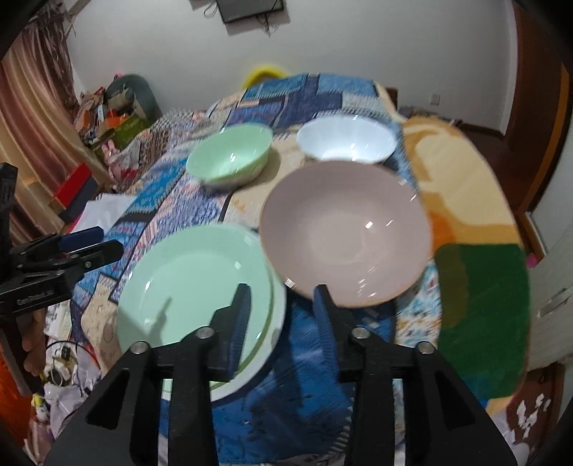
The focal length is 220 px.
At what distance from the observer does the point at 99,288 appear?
0.859 ft

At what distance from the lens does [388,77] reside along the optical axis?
1.03m

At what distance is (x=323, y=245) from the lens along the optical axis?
21.3cm

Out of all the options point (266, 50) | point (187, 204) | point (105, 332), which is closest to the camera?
point (105, 332)

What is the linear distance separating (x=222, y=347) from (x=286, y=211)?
15.2 cm

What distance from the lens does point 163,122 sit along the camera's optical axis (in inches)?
31.76

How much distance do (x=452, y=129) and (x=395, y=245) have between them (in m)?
0.27

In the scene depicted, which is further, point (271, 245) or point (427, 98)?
point (427, 98)

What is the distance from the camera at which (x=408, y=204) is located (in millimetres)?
179

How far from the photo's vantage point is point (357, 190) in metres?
0.21

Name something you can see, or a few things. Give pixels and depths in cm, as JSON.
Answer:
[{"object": "mauve bowl", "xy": [345, 229], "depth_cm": 21.9}]

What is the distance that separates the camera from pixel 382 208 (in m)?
0.20

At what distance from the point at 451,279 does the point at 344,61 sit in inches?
56.35

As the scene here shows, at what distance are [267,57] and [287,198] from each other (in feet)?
4.47

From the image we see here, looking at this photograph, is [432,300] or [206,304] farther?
[206,304]

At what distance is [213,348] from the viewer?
0.07m

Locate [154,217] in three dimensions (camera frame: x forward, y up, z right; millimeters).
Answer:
(329, 36, -212)

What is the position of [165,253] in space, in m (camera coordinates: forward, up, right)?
(0.229, -0.018, -0.131)
